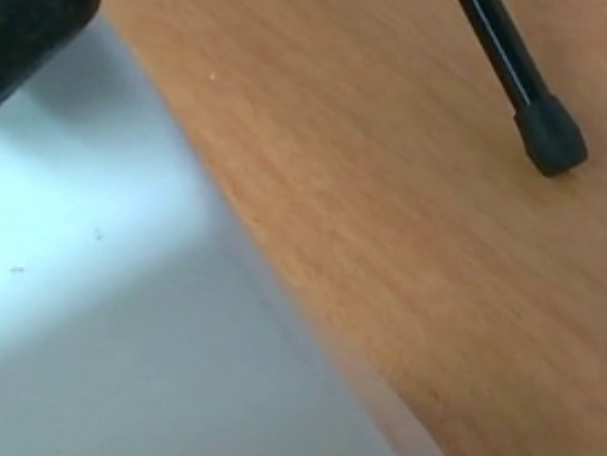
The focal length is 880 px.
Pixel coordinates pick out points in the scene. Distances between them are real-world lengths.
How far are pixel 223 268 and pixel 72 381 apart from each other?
0.013m

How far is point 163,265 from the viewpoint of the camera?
61 mm

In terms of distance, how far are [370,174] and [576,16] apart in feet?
0.364

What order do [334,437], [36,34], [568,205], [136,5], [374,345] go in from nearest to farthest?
1. [36,34]
2. [334,437]
3. [374,345]
4. [568,205]
5. [136,5]

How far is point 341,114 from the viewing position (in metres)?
0.322

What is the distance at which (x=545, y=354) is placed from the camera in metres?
0.263

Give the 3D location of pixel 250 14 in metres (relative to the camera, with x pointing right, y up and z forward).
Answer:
(-0.022, 0.088, 0.356)

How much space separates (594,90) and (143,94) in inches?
11.13

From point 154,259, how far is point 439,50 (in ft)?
0.958

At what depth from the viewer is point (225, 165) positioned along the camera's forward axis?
12.30 inches

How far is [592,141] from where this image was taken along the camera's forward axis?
306 millimetres

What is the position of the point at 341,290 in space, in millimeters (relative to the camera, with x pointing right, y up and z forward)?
(12, -19, 281)

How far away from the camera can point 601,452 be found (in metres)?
0.246

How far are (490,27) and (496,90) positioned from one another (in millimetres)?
33

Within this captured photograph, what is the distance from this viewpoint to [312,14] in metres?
0.353

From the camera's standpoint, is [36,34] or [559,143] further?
[559,143]

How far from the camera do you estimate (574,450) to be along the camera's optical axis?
0.246 meters

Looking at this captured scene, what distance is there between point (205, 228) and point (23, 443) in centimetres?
2.1

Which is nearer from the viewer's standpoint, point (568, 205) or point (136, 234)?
point (136, 234)

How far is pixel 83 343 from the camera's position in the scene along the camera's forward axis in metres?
0.061

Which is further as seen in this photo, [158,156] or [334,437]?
[334,437]

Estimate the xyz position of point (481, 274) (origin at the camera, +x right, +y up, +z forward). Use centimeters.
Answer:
(5.6, -1.4, 28.0)

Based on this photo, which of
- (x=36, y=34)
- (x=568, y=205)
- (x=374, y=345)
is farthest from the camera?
(x=568, y=205)
